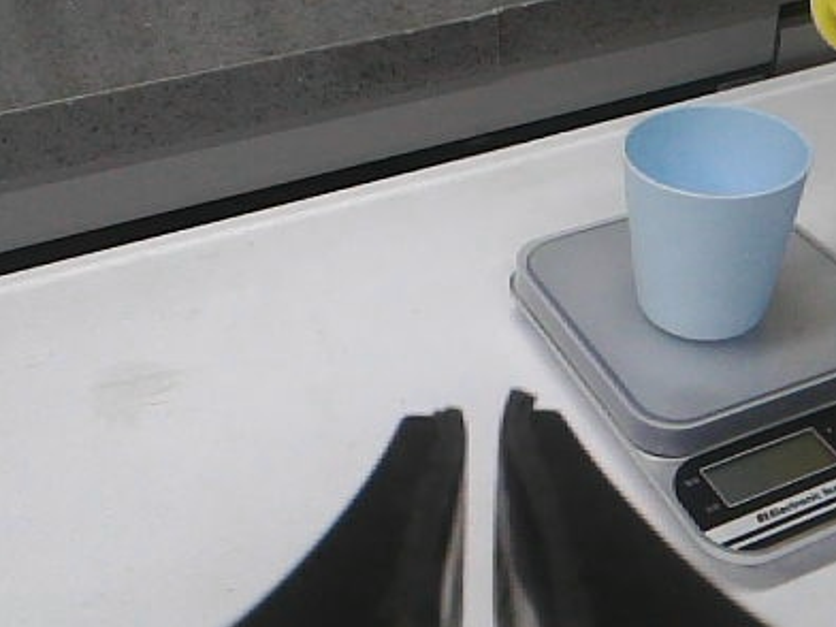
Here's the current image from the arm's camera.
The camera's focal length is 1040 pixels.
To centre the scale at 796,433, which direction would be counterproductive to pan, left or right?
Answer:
left
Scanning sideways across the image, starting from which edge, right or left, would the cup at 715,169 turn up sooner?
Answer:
right
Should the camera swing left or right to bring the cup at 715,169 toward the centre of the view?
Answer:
right
